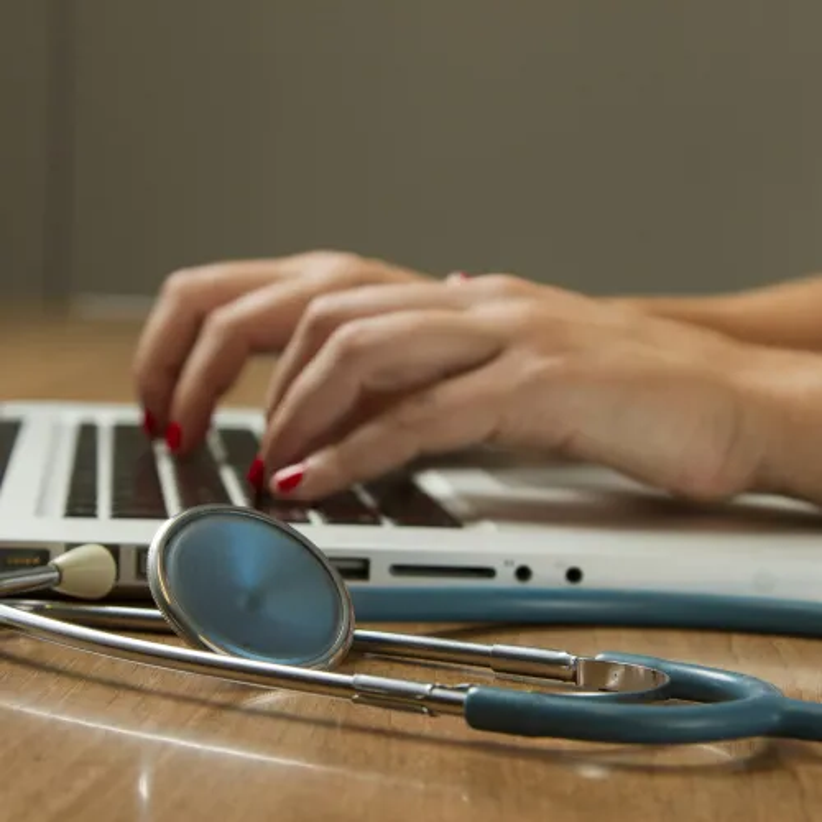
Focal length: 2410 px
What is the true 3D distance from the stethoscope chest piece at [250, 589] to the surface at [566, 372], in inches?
Roughly 7.1 inches.
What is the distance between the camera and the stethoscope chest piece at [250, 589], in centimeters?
49.9 centimeters or so.
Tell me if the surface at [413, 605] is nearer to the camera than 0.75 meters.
Yes
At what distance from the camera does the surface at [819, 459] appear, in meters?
Approximately 0.660 meters.
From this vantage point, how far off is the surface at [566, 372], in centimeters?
I'd say 65.5 centimeters.
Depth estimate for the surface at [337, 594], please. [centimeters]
The camera is 50.5 centimeters from the surface at [337, 594].
